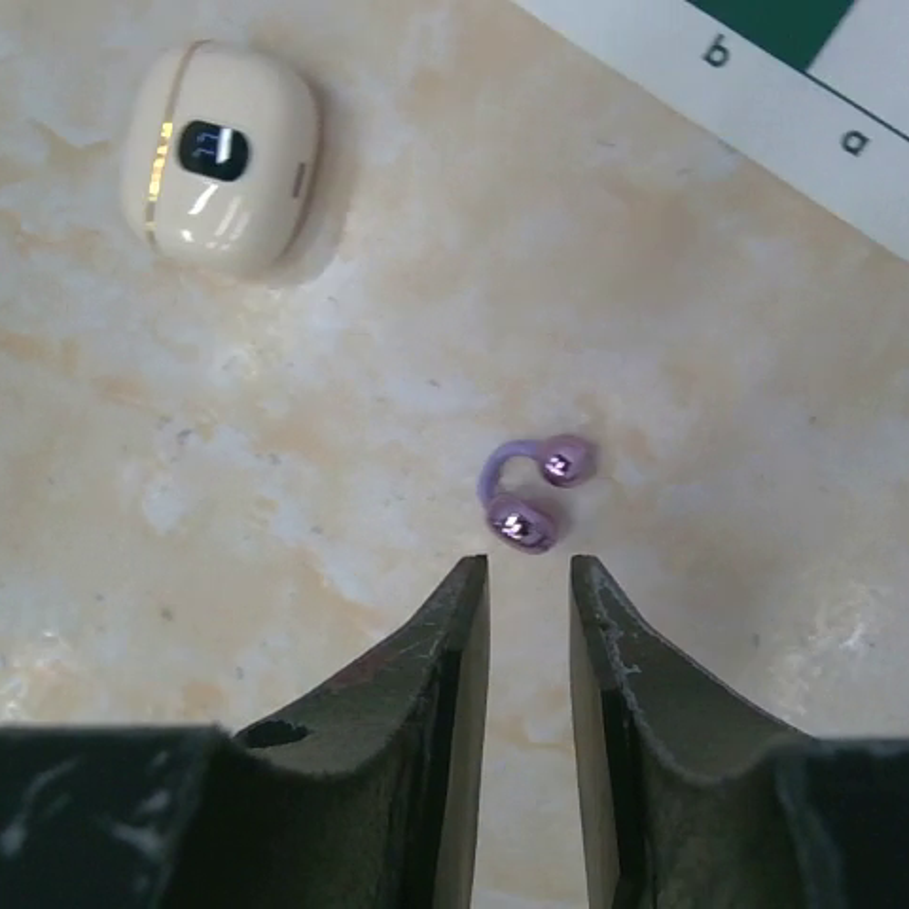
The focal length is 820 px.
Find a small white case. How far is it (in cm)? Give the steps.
Location: (218, 150)
Edge pixels: (192, 264), (246, 49)
Span in the image = √((246 - 192)² + (264 - 49)²) = 222 px
Actual span ≈ 5.2 cm
Distance from the camera = focal length · actual span / span in the image = 820 · 5.2 / 222 = 19.2 cm
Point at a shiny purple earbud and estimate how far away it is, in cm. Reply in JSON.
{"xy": [519, 521], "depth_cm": 20.4}
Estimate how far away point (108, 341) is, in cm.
22.7
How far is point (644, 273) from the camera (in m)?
0.197
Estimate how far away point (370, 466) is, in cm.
21.4
